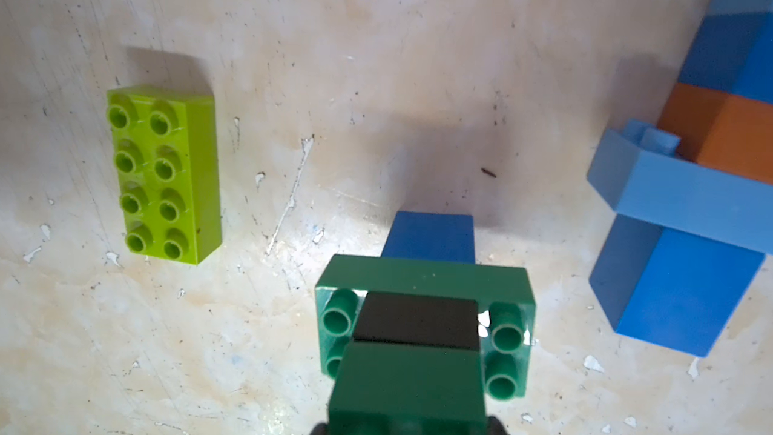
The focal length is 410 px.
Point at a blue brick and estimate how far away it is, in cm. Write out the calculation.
Pixel: (669, 278)
Opposite edges: (655, 343), (686, 233)
Size in pixels = sqrt((686 - 655)^2 + (343 - 233)^2) = 114 px
True size: about 3.8 cm
Depth = focal length * true size / size in pixels = 410 * 3.8 / 114 = 13.7 cm
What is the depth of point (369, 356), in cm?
9.2
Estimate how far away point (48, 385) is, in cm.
24.1
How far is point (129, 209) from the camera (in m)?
0.16
